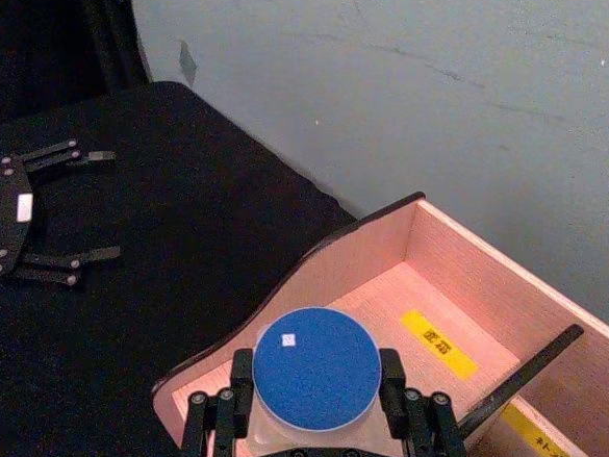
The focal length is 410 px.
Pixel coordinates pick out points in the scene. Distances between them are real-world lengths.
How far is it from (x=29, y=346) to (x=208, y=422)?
29.3 cm

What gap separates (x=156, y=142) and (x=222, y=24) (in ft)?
0.604

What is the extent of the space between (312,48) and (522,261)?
27.0 centimetres

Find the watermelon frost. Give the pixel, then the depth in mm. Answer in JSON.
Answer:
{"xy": [315, 369], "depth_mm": 144}

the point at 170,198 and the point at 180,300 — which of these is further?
the point at 170,198

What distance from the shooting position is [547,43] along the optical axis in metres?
0.232

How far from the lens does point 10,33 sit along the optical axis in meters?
0.712

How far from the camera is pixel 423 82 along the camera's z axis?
1.023ft

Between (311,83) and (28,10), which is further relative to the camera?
(28,10)

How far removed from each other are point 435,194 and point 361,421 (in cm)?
25.1

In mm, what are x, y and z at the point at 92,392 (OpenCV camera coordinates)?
(-163, 126, 307)

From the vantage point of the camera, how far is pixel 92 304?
37.0cm

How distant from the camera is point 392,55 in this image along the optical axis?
324 mm

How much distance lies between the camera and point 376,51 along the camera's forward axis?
336 mm

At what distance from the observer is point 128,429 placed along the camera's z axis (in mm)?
286

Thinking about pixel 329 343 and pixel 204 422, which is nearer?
pixel 204 422

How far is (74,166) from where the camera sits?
0.932 feet

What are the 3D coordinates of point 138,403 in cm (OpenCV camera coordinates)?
(-12.4, 13.1, 30.0)
